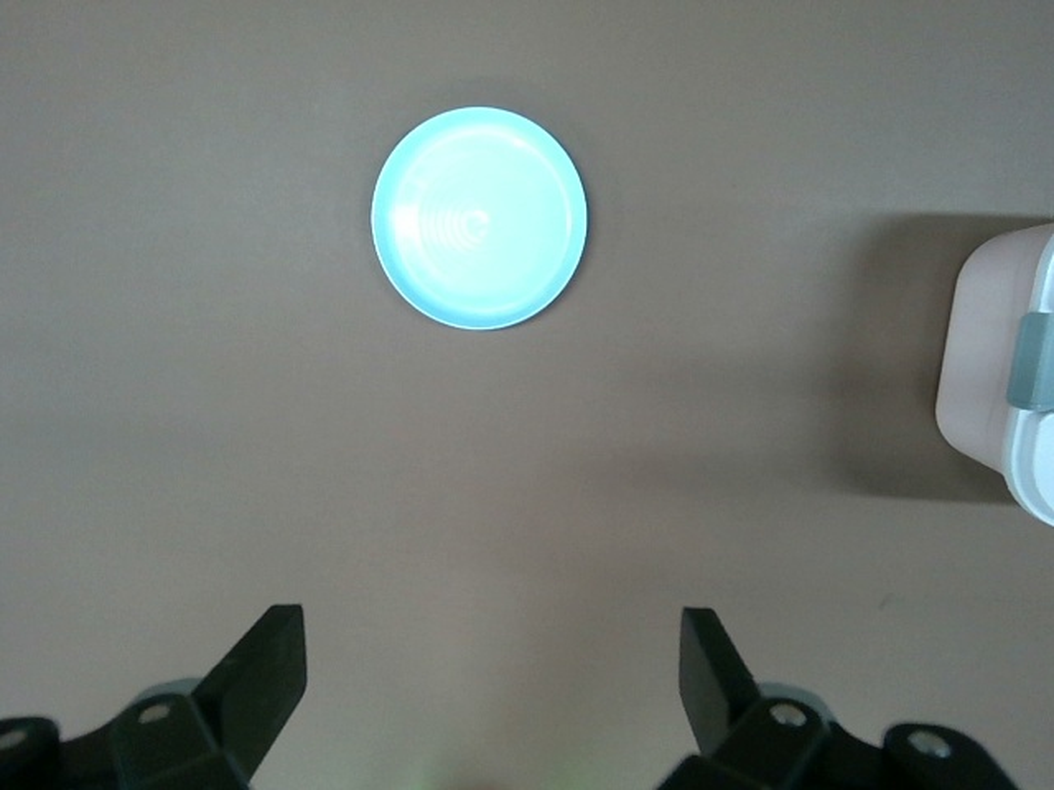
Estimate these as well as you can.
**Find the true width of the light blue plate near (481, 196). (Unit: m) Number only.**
0.184

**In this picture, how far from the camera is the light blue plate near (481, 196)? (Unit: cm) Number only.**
55.4

